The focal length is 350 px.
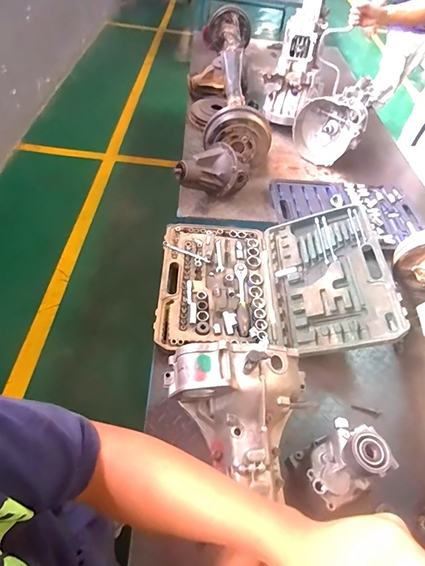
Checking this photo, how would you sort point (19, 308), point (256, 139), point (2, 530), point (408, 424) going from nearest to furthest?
point (2, 530) → point (408, 424) → point (256, 139) → point (19, 308)

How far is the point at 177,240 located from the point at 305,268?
0.406m

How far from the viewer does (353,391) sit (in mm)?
923

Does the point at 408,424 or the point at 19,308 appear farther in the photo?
the point at 19,308

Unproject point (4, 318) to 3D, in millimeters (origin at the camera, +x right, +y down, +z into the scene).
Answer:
(-1094, 187, 1811)

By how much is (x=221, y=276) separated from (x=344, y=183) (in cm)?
74.5

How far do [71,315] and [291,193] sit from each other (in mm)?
1343

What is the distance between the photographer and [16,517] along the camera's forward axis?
26.4cm

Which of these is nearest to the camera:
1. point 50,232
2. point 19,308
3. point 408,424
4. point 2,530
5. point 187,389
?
point 2,530

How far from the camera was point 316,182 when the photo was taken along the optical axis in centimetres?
145.5

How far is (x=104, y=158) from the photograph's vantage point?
7.902ft

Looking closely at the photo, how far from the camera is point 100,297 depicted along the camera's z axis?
6.575 ft

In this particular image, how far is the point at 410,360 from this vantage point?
1030mm

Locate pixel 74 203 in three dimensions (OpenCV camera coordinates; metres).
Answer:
(-0.896, -0.517, 2.232)

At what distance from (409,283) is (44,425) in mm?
1128

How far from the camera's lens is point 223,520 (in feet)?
0.942

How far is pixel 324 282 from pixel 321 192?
55.7 centimetres

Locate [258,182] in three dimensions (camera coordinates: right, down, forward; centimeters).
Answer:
(19.5, -42.3, 144.4)

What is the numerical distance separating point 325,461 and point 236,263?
22.86 inches

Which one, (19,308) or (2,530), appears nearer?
(2,530)

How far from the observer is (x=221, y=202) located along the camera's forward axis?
1.321 m

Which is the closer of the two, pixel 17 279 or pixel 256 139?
pixel 256 139

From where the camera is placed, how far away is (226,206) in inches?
51.69
